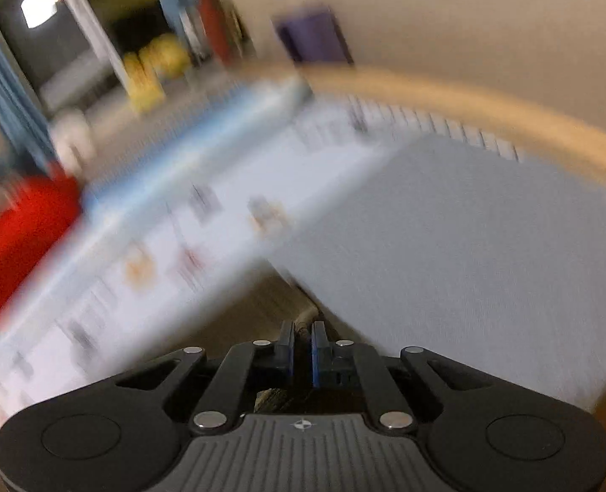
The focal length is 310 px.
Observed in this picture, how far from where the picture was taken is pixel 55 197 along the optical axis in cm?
78.2

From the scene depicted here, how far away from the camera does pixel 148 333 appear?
35.4 cm

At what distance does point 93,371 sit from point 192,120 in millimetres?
1024

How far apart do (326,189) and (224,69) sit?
1.124 m

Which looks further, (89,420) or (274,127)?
(274,127)

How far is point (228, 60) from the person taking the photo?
117.7cm

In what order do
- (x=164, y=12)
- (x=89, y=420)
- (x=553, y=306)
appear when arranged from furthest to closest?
(x=164, y=12) > (x=553, y=306) > (x=89, y=420)

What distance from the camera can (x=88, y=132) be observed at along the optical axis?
111.9cm

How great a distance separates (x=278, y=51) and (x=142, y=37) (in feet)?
3.749

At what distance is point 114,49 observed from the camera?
1.515m

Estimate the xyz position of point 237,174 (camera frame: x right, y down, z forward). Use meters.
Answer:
(-0.120, -0.130, 0.557)

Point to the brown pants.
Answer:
(261,304)

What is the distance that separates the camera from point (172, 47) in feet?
3.641

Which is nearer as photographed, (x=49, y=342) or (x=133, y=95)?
(x=49, y=342)

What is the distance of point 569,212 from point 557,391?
0.580ft

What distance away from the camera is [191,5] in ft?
4.302

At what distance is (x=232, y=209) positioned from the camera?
1.554ft

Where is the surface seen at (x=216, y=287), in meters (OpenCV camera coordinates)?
(-0.102, 0.048, 0.359)
